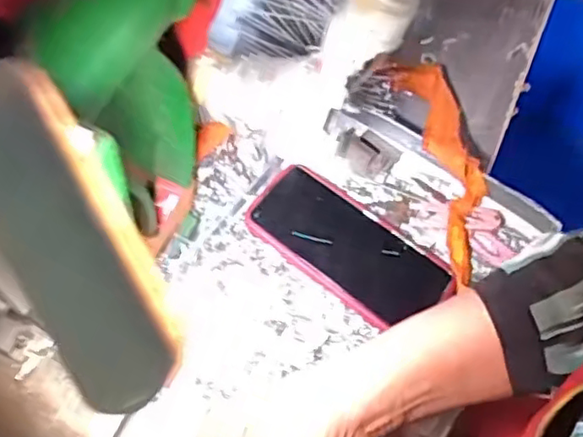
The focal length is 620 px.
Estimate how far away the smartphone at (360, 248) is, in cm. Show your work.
Opposite edges: (268, 186), (429, 307)
Physical span across the line of sight ≈ 15.7 cm
Apparent span = √((429 − 268)² + (307 − 186)²) = 201 px
Distance from the camera = focal length × physical span ÷ apparent span = 620 × 15.7 ÷ 201 = 48.4 cm
